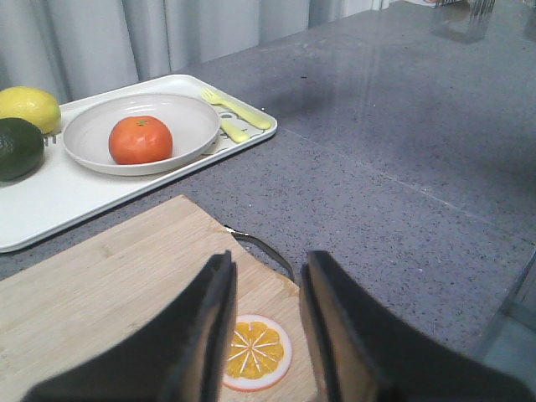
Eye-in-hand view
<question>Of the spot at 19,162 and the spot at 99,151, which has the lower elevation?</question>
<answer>spot at 99,151</answer>
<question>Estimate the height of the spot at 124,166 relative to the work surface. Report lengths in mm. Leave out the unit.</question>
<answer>31</answer>
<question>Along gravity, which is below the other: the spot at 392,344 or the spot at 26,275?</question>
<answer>spot at 26,275</answer>
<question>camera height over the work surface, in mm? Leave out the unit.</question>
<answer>283</answer>
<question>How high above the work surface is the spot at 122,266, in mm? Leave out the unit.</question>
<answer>15</answer>
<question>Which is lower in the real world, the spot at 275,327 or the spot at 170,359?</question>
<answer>spot at 275,327</answer>
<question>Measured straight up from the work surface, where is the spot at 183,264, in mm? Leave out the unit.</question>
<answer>16</answer>
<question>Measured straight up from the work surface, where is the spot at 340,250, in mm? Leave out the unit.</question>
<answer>0</answer>
